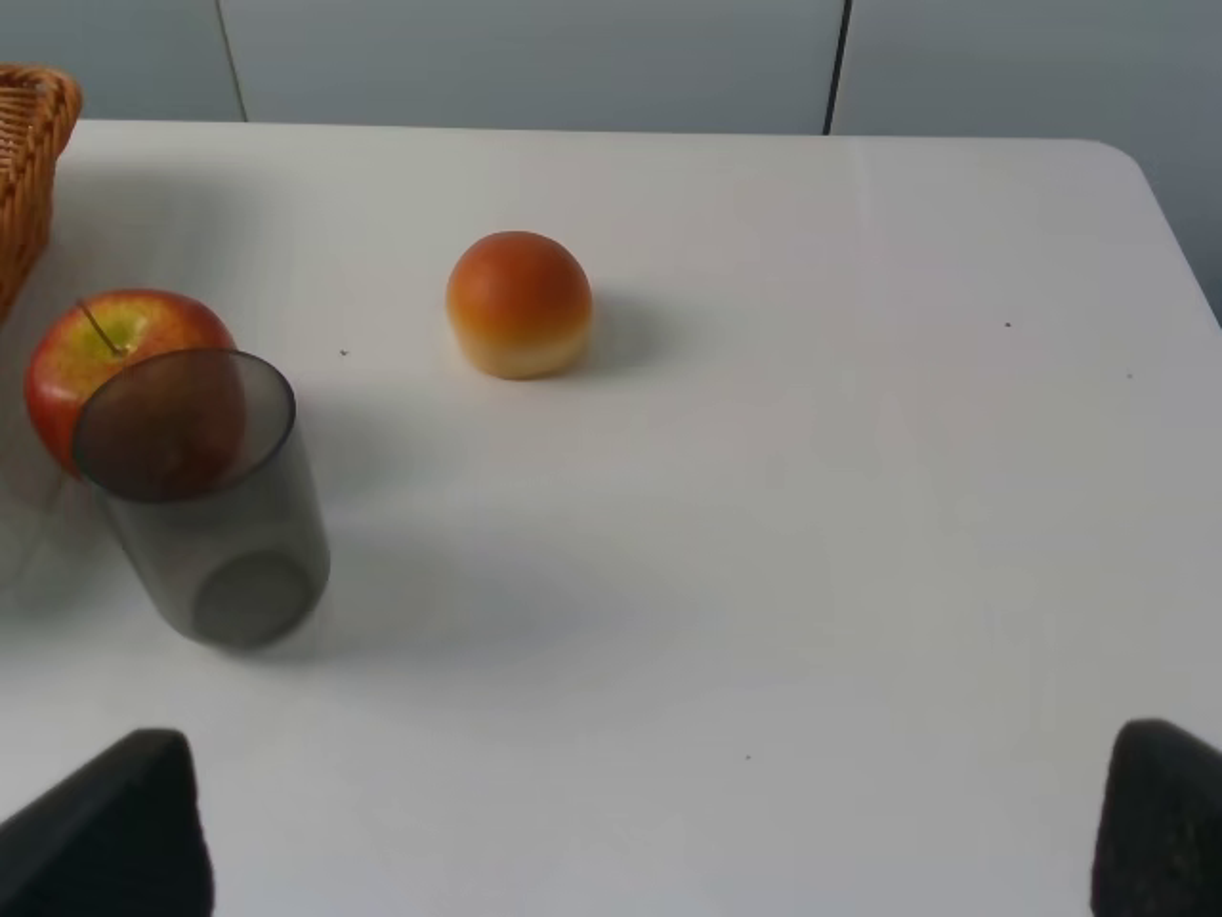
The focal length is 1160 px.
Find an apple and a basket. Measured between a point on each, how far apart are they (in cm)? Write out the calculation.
Apple: at (117, 329), depth: about 44.2 cm
Basket: at (41, 96), depth: about 57.8 cm
Offset across the image: about 16.1 cm
Depth offset = 57.8 - 44.2 = 13.6 cm
Straight-line distance = sqrt(offset across the image^2 + depth offset^2) = sqrt(16.1^2 + 13.6^2) = 21.1 cm
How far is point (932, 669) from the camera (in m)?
0.43
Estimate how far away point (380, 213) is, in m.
0.60
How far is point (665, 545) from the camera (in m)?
0.47
